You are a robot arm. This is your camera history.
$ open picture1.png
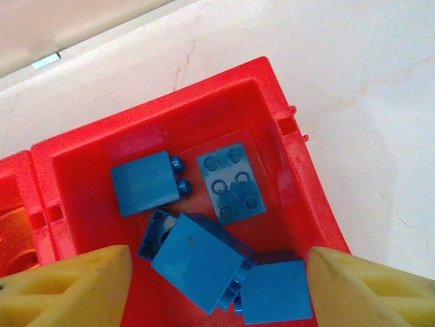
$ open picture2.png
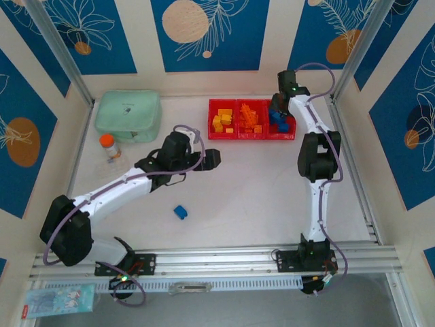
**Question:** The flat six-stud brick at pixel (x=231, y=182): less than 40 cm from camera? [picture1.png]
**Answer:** Yes.

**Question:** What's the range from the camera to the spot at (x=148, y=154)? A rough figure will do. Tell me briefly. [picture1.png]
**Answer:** 17 cm or so.

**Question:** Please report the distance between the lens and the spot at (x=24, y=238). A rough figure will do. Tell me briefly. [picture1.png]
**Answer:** About 17 cm.

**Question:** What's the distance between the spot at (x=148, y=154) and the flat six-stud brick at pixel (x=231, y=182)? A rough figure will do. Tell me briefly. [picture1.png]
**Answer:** roughly 6 cm

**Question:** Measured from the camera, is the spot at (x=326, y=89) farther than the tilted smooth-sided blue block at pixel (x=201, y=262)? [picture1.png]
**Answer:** Yes.

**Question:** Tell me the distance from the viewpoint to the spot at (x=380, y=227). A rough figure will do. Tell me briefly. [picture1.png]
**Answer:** Somewhere near 18 cm.

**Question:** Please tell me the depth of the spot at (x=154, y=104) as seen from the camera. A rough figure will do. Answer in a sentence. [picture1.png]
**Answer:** I'd estimate 12 cm.

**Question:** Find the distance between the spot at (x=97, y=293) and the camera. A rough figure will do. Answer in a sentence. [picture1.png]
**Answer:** That's 7 cm.

